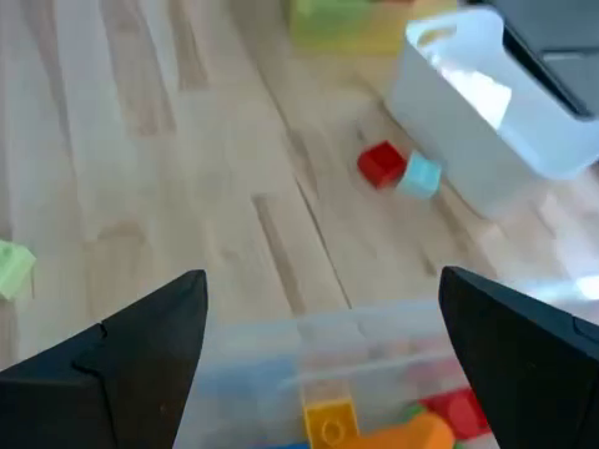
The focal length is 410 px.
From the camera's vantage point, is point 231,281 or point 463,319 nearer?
point 463,319

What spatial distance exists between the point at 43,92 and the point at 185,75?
126mm

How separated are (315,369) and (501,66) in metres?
0.374

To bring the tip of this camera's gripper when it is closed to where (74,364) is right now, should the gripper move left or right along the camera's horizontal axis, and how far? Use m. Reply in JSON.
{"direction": "left", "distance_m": 0.043}

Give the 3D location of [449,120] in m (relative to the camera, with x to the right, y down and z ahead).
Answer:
(0.135, -0.094, 0.365)

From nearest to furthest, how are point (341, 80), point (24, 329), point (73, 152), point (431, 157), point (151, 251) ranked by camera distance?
point (24, 329) → point (151, 251) → point (73, 152) → point (431, 157) → point (341, 80)

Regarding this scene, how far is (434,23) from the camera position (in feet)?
1.294

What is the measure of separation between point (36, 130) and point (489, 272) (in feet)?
1.325

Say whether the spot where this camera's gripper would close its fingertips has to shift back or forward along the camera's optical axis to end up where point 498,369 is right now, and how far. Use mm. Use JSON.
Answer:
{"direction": "back", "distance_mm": 26}

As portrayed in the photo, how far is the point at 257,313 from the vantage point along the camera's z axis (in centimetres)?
29.6

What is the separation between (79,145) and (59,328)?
6.04 inches

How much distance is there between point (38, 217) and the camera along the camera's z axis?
11.66 inches

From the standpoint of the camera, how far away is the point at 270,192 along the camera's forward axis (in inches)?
13.79

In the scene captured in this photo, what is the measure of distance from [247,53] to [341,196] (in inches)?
7.73

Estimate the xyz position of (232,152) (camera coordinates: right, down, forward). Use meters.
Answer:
(-0.060, -0.064, 0.363)

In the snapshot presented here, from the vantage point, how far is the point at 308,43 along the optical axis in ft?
1.479

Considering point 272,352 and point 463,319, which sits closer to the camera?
point 463,319

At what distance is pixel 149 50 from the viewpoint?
1.329 feet

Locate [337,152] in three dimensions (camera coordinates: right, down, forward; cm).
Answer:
(3.6, -6.9, 39.0)

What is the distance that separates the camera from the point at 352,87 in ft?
1.446

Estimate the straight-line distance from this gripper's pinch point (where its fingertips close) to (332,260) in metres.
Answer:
0.223

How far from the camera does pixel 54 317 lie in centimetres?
26.6

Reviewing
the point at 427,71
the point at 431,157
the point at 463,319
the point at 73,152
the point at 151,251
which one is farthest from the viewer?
the point at 431,157

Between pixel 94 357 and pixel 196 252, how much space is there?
0.252 meters

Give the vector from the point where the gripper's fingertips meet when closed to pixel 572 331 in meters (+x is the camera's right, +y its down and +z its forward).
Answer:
(0.037, 0.000, -0.040)

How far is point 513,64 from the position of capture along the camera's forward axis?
429 mm

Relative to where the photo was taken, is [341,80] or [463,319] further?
[341,80]
